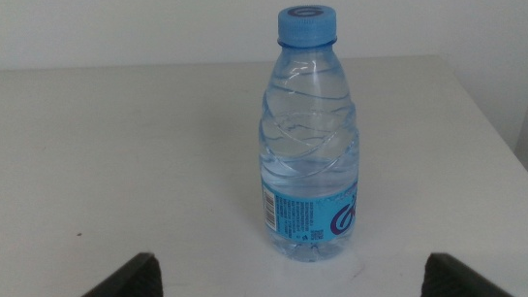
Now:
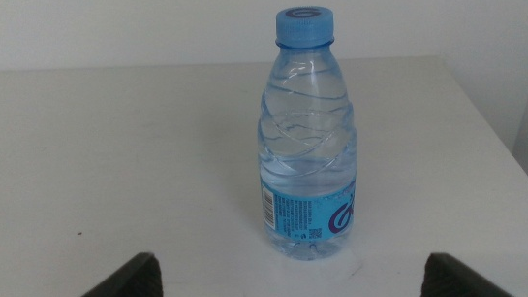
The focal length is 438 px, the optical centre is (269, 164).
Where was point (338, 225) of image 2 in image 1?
[340, 226]
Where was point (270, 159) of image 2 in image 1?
[271, 160]
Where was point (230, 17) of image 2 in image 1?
[231, 16]
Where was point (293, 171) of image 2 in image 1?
[294, 172]
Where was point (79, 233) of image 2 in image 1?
[79, 234]
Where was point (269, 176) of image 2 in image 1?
[270, 176]
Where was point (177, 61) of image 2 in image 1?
[178, 60]
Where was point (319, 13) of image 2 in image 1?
[321, 12]
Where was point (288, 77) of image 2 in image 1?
[289, 76]
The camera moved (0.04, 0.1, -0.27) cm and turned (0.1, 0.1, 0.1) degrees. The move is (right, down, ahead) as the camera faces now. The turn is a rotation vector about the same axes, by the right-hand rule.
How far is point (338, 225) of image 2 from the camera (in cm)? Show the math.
Match in image 1: (340, 226)
Lens distortion: small
Without the rotation = (340, 226) rotated by (-0.1, -0.1, -0.1) degrees = (339, 227)
Disparity in y = 227 - 225 = 2 px, too small to triangulate
Depth by eye ≈ 28.9 cm
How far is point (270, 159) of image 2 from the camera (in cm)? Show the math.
Match in image 1: (271, 160)
Lens distortion: small
Without the rotation = (271, 160) rotated by (-0.1, -0.1, -0.1) degrees = (270, 161)
Disparity in y = 161 - 159 = 2 px, too small to triangulate
Depth by eye ≈ 27.0 cm
